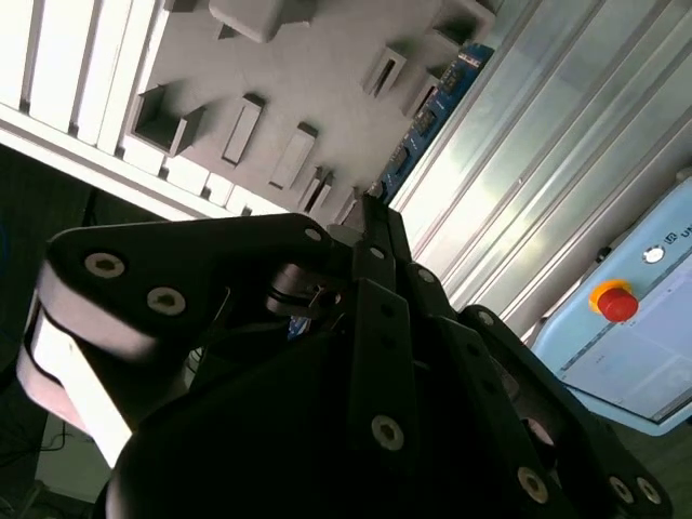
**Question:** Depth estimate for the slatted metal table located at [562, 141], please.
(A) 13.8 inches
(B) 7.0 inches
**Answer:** (A)

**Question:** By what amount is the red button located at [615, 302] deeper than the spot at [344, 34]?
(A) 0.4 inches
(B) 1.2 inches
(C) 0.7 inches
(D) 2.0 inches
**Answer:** (D)

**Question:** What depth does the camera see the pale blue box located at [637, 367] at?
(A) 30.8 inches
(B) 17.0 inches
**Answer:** (B)

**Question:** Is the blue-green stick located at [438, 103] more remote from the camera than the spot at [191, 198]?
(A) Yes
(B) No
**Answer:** (B)

